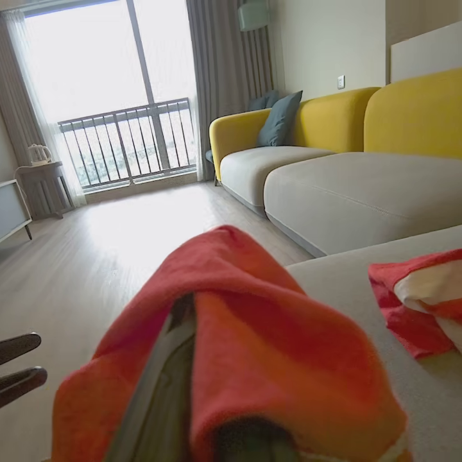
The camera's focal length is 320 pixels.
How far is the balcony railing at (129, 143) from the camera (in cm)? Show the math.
True size ≈ 80.8 cm
Endpoints: (123, 110), (137, 181)
Size in the image = sqrt((137 - 123)^2 + (181 - 110)^2) = 72 px
Depth = focal length * true size / size in the image = 320 * 80.8 / 72 = 359.1 cm
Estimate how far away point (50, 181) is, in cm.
310.2
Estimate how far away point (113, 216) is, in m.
2.763
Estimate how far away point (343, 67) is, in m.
2.172
